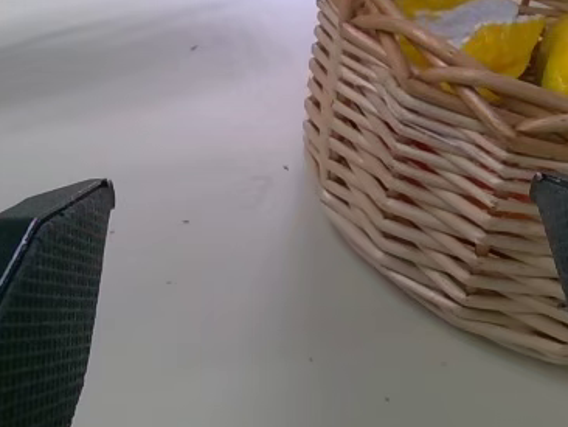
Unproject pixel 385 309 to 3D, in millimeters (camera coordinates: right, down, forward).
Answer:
(36, 34, 221)

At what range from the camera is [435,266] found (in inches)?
7.95

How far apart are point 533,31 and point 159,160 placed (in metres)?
0.17

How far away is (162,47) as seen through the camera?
1.103 ft

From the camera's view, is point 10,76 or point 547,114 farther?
point 10,76

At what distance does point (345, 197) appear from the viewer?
221mm

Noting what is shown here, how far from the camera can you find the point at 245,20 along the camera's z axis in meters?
0.36

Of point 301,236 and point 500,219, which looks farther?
point 301,236

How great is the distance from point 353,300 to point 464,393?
4.8cm

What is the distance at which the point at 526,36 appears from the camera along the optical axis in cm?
26.3

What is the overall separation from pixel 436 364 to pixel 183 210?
0.11 m

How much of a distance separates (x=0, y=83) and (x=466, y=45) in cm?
22.5

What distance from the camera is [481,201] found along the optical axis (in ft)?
0.56

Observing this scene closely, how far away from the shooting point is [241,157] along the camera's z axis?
0.27 m

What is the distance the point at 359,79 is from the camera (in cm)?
18.7

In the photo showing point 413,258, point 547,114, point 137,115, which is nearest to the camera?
point 547,114

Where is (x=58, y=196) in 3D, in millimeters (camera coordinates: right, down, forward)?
(-32, -2, 86)

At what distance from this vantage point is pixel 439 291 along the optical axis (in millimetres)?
209

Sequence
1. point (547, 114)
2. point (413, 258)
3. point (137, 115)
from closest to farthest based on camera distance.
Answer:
point (547, 114) → point (413, 258) → point (137, 115)

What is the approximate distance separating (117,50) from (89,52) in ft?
0.05

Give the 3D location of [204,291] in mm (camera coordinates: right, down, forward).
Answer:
(-29, 27, 222)

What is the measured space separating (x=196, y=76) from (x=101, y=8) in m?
0.10

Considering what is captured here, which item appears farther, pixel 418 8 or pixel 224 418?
pixel 418 8
